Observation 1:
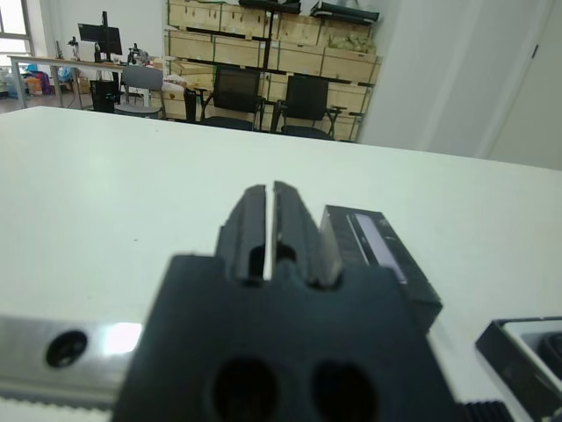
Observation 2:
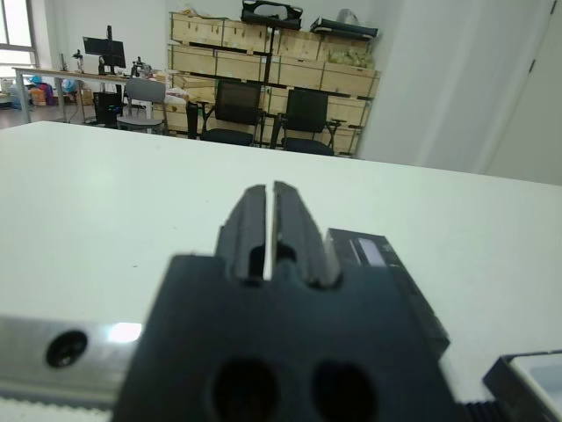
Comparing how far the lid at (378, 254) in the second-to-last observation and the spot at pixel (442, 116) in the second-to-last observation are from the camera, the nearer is the lid at (378, 254) in the second-to-last observation.
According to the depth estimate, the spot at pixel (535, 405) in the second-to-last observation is eleven centimetres from the camera.
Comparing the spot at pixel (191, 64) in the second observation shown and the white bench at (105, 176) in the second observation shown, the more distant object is the spot at pixel (191, 64) in the second observation shown.
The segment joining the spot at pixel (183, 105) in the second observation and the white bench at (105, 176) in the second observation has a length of two hundred forty-three centimetres.
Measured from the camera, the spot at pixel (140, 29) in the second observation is two hundred ninety-eight centimetres away.
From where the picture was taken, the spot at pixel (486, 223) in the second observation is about thirty-eight centimetres away.
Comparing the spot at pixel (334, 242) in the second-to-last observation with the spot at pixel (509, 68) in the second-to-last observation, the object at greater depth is the spot at pixel (509, 68) in the second-to-last observation.
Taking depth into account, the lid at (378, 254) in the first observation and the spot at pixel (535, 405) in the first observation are ten centimetres apart.
